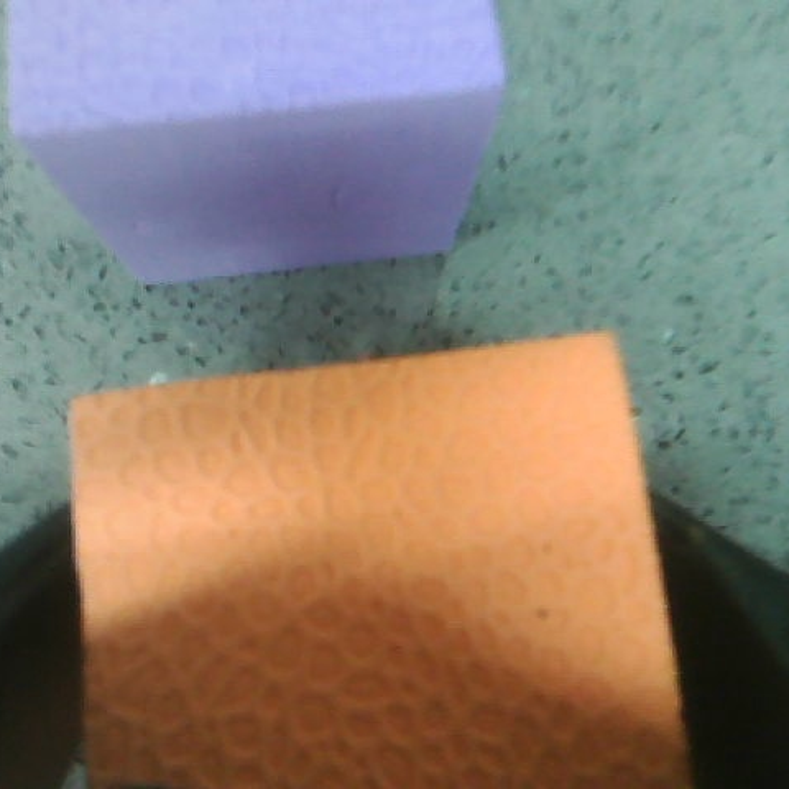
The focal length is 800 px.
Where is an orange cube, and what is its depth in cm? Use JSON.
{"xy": [357, 559], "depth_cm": 8.0}
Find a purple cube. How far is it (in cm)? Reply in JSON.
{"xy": [260, 132], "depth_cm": 10.3}
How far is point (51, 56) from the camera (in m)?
0.099
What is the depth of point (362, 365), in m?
0.088
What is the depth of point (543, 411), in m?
0.086
